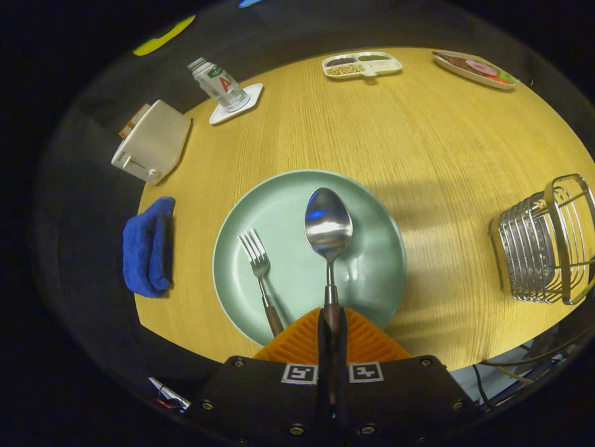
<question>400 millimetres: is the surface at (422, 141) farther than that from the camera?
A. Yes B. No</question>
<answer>B.</answer>
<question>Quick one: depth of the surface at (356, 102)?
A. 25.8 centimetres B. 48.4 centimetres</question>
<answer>A.</answer>
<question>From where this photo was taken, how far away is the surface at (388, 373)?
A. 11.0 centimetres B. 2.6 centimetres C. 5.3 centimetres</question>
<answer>C.</answer>
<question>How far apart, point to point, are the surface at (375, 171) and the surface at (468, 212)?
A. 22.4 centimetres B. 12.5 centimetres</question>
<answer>B.</answer>
